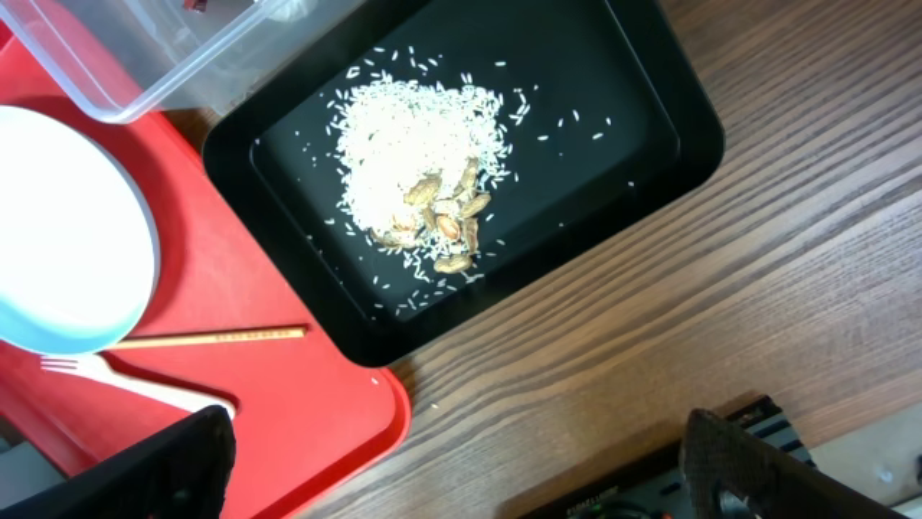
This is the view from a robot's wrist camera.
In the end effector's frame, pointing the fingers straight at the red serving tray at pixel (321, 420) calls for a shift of 4 inches to the left and 8 inches down.
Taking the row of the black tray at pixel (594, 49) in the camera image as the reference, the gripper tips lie below it.
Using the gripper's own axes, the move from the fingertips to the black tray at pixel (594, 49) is 3 inches to the right, 3 inches up and 9 inches forward.
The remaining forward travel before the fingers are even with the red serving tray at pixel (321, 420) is 9 inches.
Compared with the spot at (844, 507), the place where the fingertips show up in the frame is higher.
